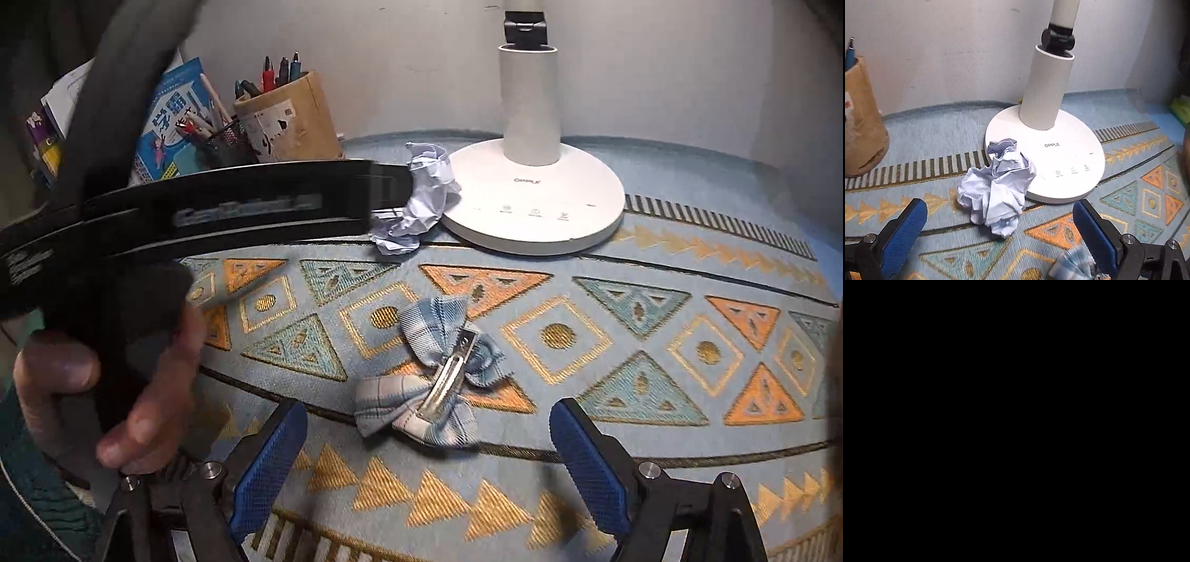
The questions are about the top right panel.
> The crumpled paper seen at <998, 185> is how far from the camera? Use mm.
136 mm
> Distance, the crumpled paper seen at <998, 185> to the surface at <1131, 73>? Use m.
0.40 m
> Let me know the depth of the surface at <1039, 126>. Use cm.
23 cm
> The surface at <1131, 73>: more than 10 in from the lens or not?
yes
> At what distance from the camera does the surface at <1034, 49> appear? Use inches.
9 in
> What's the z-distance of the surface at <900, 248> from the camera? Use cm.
6 cm
